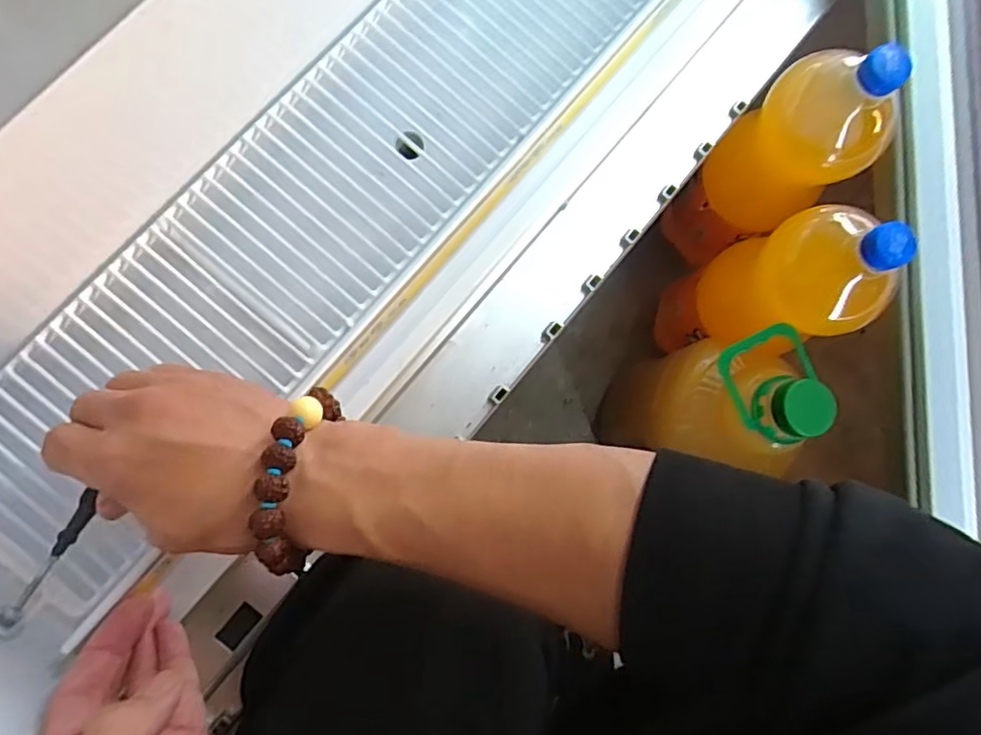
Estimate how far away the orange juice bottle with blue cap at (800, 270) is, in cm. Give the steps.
Opposite edges: (672, 285), (909, 263)
Physical size ≈ 20.2 cm
Size in pixels = sqrt((909 - 672)^2 + (285 - 263)^2) = 238 px
Focal length ≈ 630 px
Distance = focal length * physical size / size in pixels = 630 * 20.2 / 238 = 53.5 cm
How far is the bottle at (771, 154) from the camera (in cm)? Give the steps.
Opposite edges: (902, 46), (687, 261)
Physical size ≈ 26.1 cm
Size in pixels = sqrt((902 - 687)^2 + (261 - 46)^2) = 304 px
Distance = focal length * physical size / size in pixels = 630 * 26.1 / 304 = 54.1 cm
